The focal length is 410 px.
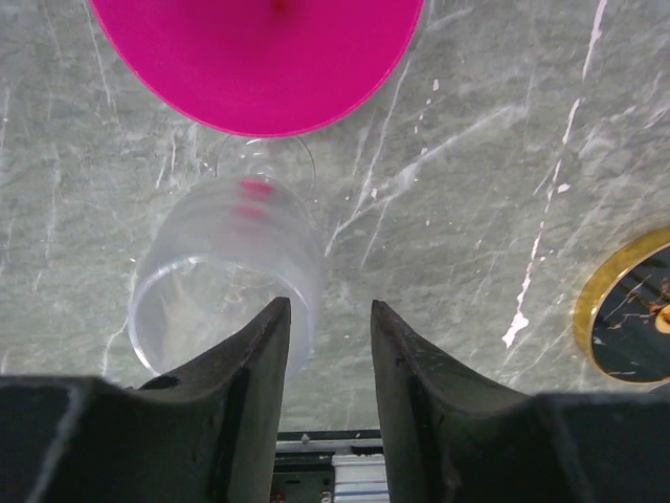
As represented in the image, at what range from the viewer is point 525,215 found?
0.32m

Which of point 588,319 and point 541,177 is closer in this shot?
point 541,177

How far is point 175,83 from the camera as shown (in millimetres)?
114

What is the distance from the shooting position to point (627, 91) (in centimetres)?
27.9

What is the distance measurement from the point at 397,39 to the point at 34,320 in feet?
1.17

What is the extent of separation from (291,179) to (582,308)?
27.3 centimetres

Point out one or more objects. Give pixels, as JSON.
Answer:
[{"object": "clear glass", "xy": [225, 267]}]

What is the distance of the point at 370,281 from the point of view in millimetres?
333

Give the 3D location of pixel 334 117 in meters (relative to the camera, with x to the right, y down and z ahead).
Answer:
(0.000, -0.039, 0.116)

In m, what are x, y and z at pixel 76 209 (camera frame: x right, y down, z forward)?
(-0.183, -0.032, 0.290)

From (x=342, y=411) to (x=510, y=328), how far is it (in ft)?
0.57

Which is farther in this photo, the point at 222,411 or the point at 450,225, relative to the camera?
the point at 450,225

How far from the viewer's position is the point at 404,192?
301mm

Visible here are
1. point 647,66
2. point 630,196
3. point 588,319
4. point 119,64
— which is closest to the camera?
point 119,64

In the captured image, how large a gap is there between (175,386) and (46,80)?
10.62 inches

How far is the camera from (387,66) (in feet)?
0.37

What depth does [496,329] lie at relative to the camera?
365 millimetres

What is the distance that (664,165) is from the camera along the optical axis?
12.02 inches
